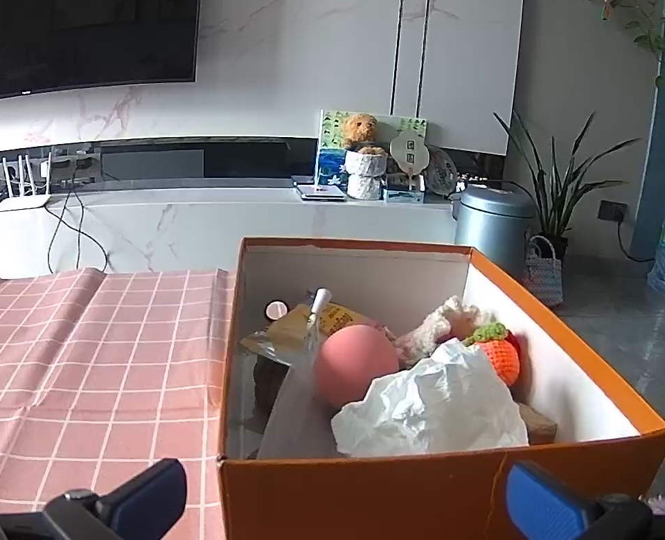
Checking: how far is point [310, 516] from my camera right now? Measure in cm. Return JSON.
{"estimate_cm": 18.5}
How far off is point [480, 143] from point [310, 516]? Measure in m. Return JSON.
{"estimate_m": 1.928}
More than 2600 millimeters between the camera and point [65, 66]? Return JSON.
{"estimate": false}
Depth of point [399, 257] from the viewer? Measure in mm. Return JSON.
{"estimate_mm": 463}
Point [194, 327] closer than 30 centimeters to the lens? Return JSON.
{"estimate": false}
